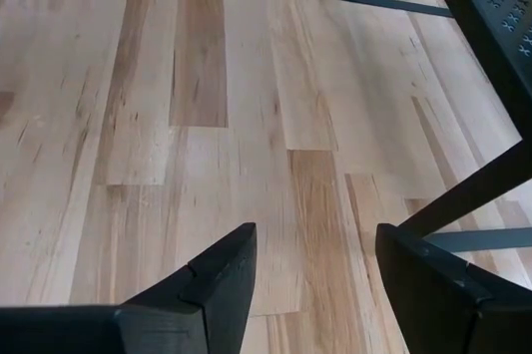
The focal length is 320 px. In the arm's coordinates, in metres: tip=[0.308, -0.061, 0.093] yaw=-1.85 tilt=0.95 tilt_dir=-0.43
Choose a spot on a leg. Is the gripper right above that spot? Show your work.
Leg: at (517, 165)
Where the gripper would land: (272, 302)
Offset right in the image ≈ 0.080 m
Offset up in the image ≈ 0.031 m
Image right, in the arm's axes = (cos(yaw), sin(yaw)) = (cos(-1.85), sin(-1.85)) = (-0.276, -0.961)
Image up, in the arm's axes = (-sin(yaw), cos(yaw)) = (0.961, -0.276)
Move = offset right × image right + offset up × image up = 0.080 × (-0.276, -0.961) + 0.031 × (0.961, -0.276) = (0.008, -0.085) m
Goal = tip + move = (0.308, -0.061) + (0.008, -0.085) = (0.316, -0.146) m
Distance to move = √(0.008² + (-0.085)²) = 0.085 m
Lined up (within 0.02 m)? 0.085 ≥ 0.02, so no
